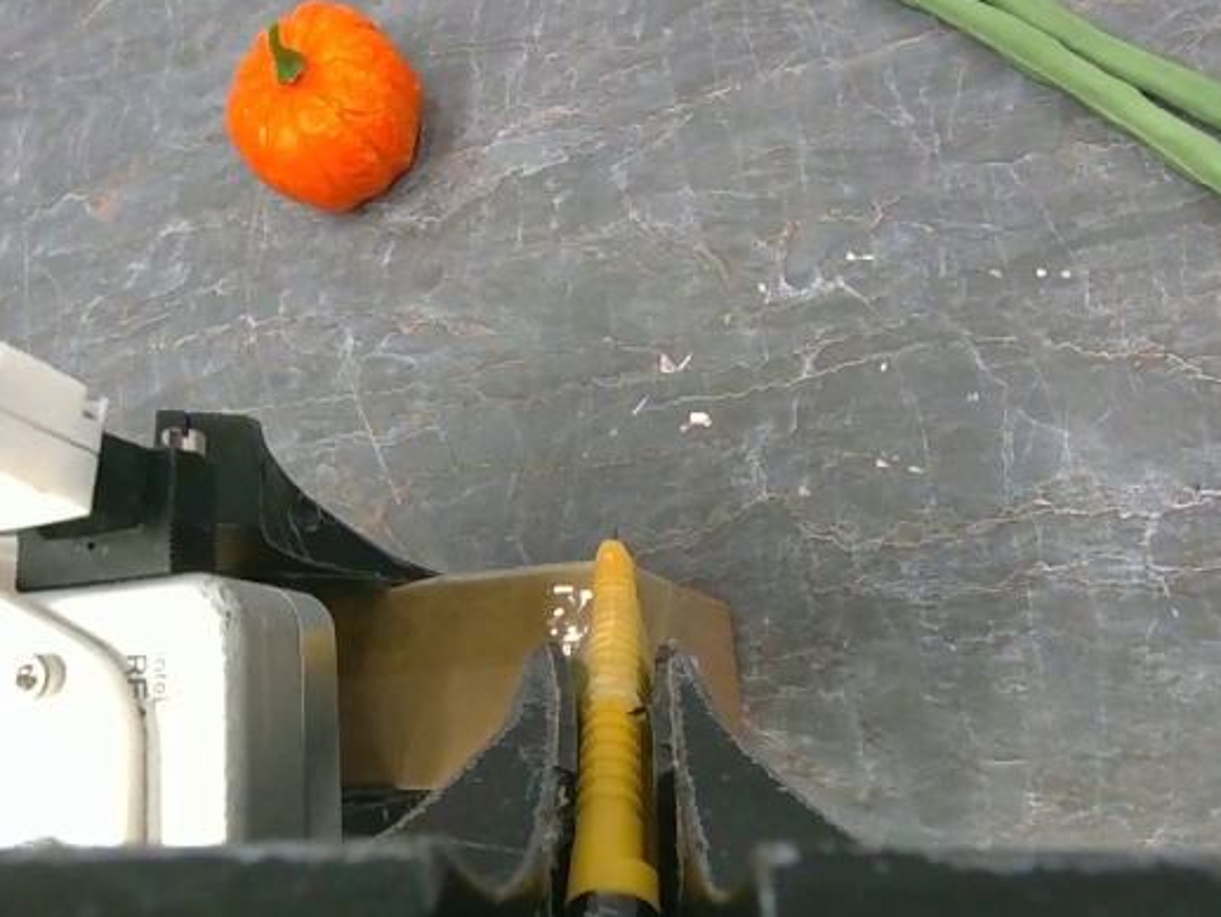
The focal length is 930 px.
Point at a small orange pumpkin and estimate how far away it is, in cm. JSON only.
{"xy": [324, 102], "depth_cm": 35.0}
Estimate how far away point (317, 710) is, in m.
0.120
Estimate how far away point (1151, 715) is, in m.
0.250
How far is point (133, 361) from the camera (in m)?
0.429
